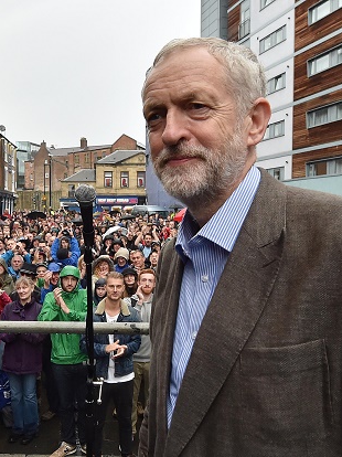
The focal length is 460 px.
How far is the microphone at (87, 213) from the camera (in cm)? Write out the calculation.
Opposite edges: (85, 184), (85, 245)
Real size across the view: about 31.3 cm
Size in the image = 245 - 184 = 61 px
Distance = focal length * real size / size in the image = 460 * 31.3 / 61 = 236.0 cm
